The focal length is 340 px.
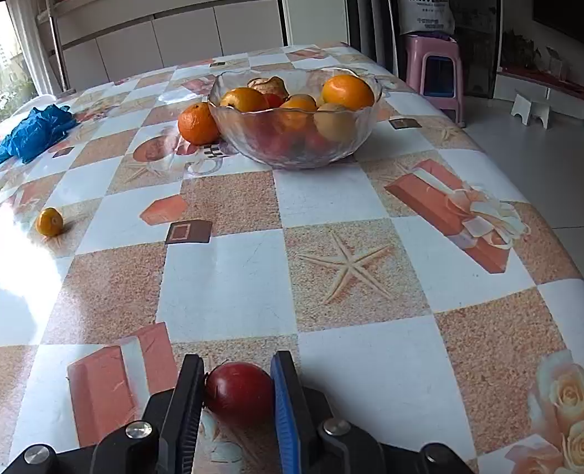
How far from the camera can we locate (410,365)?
0.123 m

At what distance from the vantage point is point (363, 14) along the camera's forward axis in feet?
4.101

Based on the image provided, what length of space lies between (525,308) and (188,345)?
16.0 centimetres

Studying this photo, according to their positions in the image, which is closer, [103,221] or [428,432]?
[428,432]

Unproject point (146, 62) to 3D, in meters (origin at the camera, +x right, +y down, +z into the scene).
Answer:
(-0.647, -0.859, 1.371)

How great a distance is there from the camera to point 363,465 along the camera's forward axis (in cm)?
6.0

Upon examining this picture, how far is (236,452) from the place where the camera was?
10.0 centimetres

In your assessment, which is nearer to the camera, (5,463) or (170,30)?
(5,463)

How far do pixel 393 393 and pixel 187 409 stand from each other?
7.7 centimetres

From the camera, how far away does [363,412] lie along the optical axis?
0.110 meters

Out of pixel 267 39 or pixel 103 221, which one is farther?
pixel 267 39

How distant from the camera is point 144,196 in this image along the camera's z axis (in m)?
0.220

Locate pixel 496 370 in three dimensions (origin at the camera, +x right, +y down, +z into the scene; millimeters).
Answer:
(88, 51, 116)

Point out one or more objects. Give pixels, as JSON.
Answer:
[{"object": "glass bowl", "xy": [294, 145]}]

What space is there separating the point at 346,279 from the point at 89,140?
12.70 inches

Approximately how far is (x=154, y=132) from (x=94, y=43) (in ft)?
4.779

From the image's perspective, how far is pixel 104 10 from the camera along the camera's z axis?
1.132m

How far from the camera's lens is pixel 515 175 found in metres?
1.294
